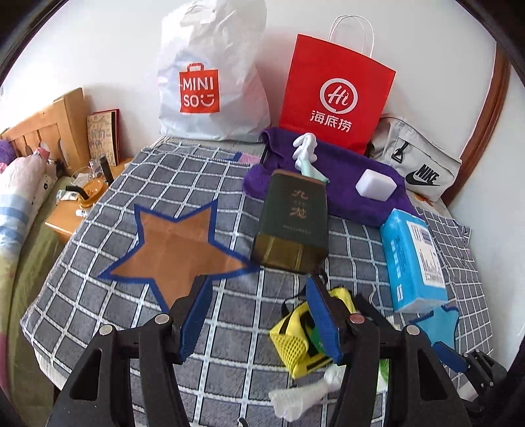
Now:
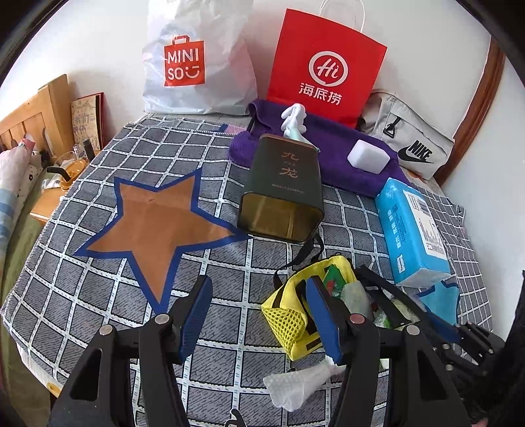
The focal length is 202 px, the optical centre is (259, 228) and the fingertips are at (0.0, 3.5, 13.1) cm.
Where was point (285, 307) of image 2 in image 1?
[290, 333]
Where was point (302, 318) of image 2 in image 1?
[304, 344]
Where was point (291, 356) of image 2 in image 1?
[293, 374]
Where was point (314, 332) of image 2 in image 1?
[314, 355]
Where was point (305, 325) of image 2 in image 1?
[306, 349]
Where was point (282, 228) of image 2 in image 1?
[291, 261]
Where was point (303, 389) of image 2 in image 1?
[302, 403]
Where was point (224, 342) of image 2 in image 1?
[236, 361]
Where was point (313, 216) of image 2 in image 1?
[319, 253]
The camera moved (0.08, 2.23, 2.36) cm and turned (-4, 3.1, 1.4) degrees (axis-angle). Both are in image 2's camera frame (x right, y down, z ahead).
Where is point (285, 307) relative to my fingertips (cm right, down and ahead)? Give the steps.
Same point in image 1: (290, 333)
Lens distortion: too large to triangulate
Depth: about 15.1 cm
Right of the camera: about 2.0 cm
Down from the camera: about 6.2 cm
Offset = (right, down, depth) - fingertips = (2.0, 6.2, 15.1) - (0.0, 3.5, 13.1) = (2.0, 2.7, 2.0) cm
Between the fingers? no
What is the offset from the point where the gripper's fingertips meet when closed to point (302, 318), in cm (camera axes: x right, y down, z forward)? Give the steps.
Same point in image 1: (304, 344)
Lens distortion: too large to triangulate
Depth: about 14.3 cm
Right of the camera: about 3.3 cm
Down from the camera: about 7.0 cm
Offset = (right, down, depth) - fingertips = (3.3, 7.0, 14.3) - (0.0, 3.5, 13.1) = (3.3, 3.5, 1.2) cm
Between the fingers? no
